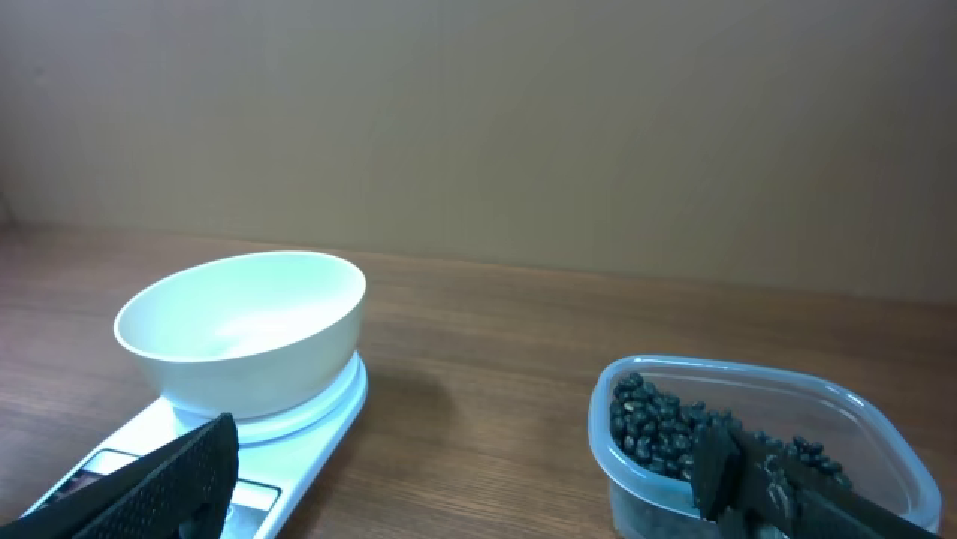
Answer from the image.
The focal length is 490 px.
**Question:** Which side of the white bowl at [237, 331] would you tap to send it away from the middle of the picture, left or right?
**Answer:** Right.

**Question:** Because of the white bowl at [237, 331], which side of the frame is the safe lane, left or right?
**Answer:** Right.

